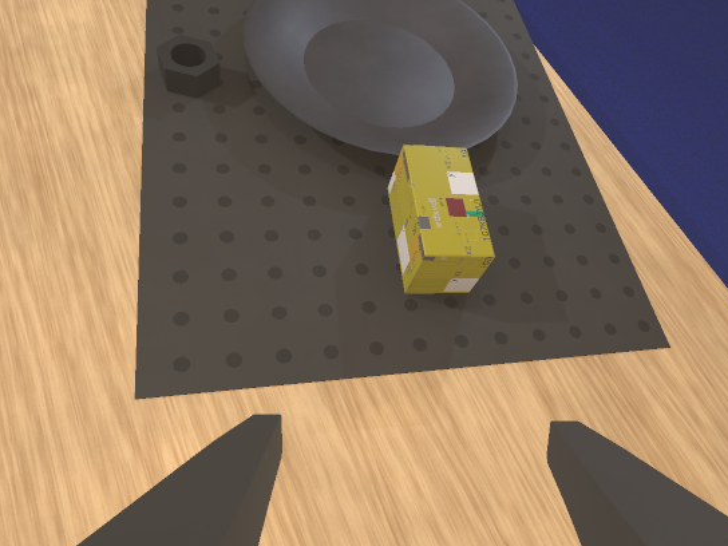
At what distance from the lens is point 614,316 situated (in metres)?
0.39

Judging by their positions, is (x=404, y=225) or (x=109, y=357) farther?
(x=404, y=225)

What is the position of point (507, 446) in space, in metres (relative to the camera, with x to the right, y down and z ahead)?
(0.084, 0.101, 0.325)

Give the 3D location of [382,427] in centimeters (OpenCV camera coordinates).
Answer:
(1.0, 8.7, 31.7)

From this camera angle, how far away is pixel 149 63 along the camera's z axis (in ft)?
1.39

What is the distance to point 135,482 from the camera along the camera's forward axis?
0.915 ft

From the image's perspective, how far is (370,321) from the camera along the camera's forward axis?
34.9cm

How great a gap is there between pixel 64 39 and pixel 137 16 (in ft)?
0.19

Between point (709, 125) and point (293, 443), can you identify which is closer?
point (293, 443)

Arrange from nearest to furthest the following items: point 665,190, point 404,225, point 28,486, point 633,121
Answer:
point 28,486, point 404,225, point 665,190, point 633,121

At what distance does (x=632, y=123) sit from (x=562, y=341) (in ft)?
5.96

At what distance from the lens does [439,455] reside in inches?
12.39

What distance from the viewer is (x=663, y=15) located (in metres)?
2.32

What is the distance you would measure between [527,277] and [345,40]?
25.2 centimetres

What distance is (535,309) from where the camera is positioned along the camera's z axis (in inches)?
14.89

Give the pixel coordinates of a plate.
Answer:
(379, 58)

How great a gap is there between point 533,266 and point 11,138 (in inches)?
14.00

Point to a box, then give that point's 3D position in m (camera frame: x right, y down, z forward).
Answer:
[438,220], at (0.045, -0.032, 0.340)

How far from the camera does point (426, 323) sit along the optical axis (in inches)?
14.02
